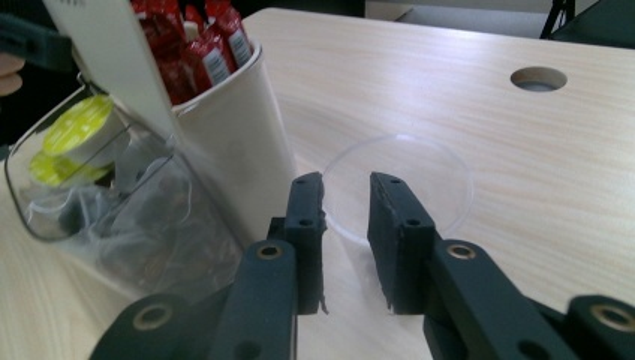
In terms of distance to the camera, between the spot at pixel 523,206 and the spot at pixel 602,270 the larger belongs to the spot at pixel 523,206.
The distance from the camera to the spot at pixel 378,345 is 20 cm.
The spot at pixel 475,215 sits 24 cm from the camera.
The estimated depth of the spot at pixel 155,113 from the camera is 16 cm.
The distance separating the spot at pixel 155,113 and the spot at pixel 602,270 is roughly 27 cm.
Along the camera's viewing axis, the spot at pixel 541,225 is 22 cm out.
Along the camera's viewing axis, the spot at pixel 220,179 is 19 cm out.
